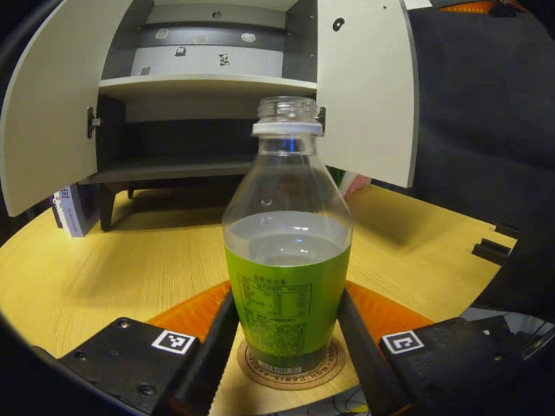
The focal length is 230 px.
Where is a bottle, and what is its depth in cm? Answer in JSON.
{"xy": [288, 220], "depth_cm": 9.1}
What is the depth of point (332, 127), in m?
0.415
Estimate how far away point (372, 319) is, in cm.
8.7
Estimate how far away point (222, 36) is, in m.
0.555
